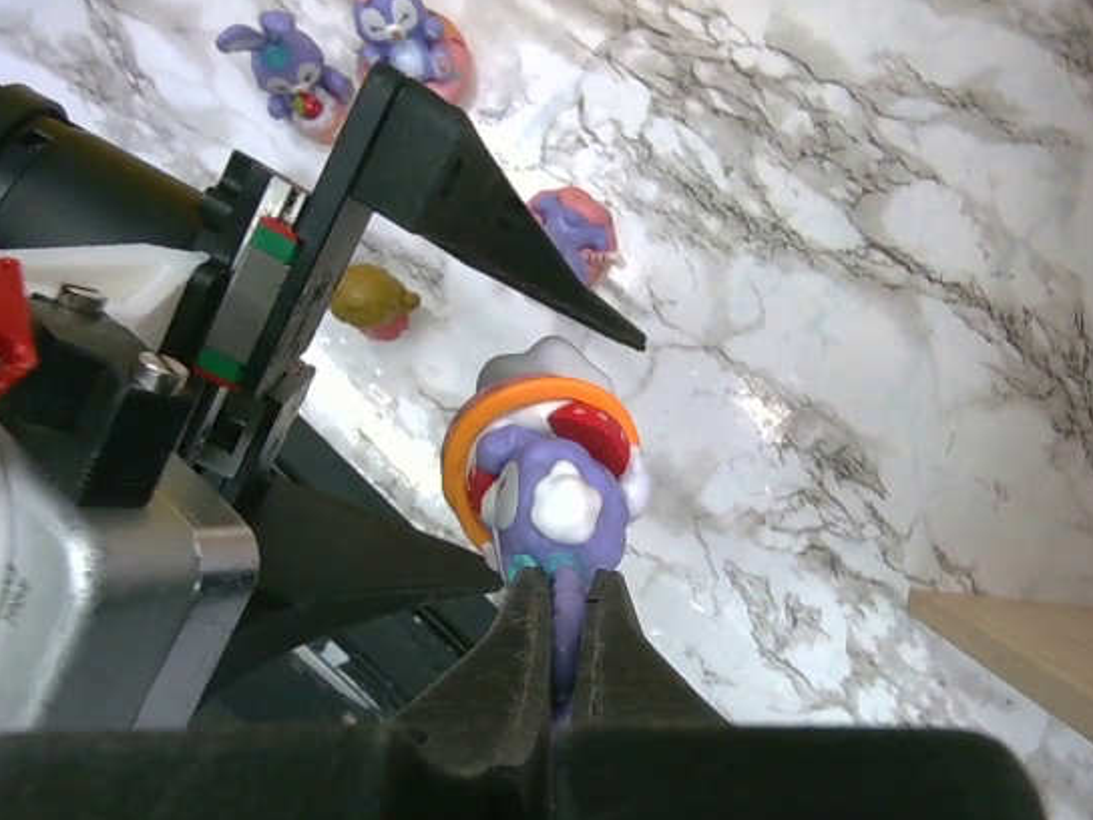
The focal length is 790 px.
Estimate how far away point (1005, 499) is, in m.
0.46
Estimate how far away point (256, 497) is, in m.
0.22
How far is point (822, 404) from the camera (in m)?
0.46
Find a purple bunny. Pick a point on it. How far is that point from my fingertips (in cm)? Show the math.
Where the fingertips would meet: at (577, 583), depth ≈ 14.9 cm
Purple bunny: at (290, 67), depth ≈ 40.2 cm
Forward = object depth − fingertip depth = 40.2 − 14.9 = 25.3 cm
Right of the fingertips ≈ -15.9 cm
Down from the fingertips ≈ -23.1 cm
Distance = √(forward² + right² + down²) = √(25.3² + (-15.9)² + (-23.1)²) = 37.8 cm
